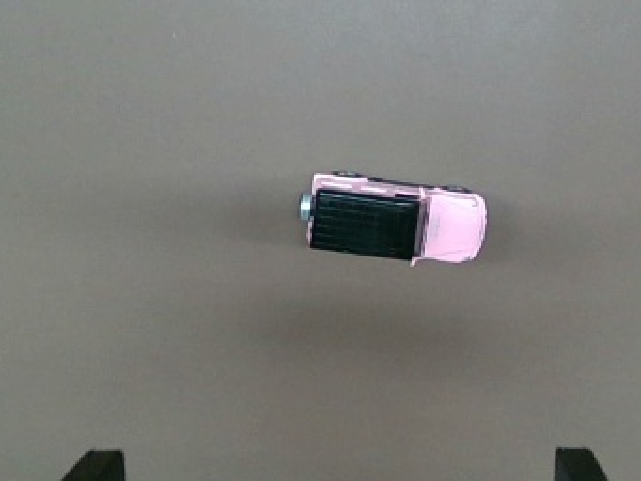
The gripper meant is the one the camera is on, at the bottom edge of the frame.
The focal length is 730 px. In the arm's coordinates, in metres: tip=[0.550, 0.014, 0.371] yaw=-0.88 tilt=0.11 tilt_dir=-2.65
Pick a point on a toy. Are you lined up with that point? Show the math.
Toy: pixel (354, 213)
Going straight down, the gripper lands at: (383, 180)
Error right in the image: about -0.019 m
Error up in the image: about -0.018 m
Image right, in the arm's axes = (cos(yaw), sin(yaw)) = (cos(-0.88), sin(-0.88)) = (0.637, -0.771)
Image up, in the arm's axes = (-sin(yaw), cos(yaw)) = (0.771, 0.637)
Move = error right * image right + error up * image up = -0.019 * (0.637, -0.771) + (-0.018) * (0.771, 0.637) = (-0.026, 0.003) m
Goal = tip + move = (0.550, 0.014) + (-0.026, 0.003) = (0.524, 0.017) m
Distance to move = sqrt((-0.026)^2 + 0.003^2) = 0.026 m
Lined up (within 0.02 m)? 0.026 >= 0.02, so no
